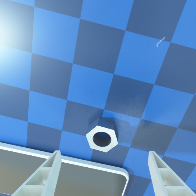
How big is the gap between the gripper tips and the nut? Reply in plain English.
The straight-line distance between the gripper tips and the nut is 0.026 meters.
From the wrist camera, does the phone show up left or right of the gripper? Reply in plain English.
The lateral correction needed for the phone is to the left.
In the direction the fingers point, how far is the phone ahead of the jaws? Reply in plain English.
The approach depth from the fingertips to the phone is about 0.023 meters.
